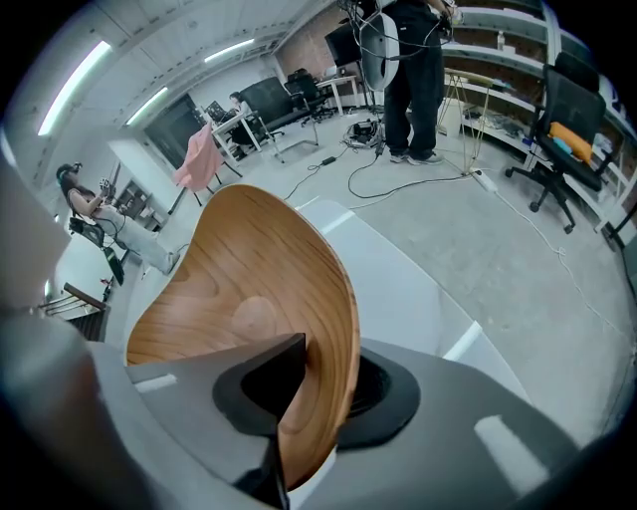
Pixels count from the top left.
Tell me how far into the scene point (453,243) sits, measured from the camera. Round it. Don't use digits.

Fifty-four centimetres

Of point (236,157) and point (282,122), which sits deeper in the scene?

Point (236,157)

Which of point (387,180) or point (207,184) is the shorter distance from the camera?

Point (387,180)

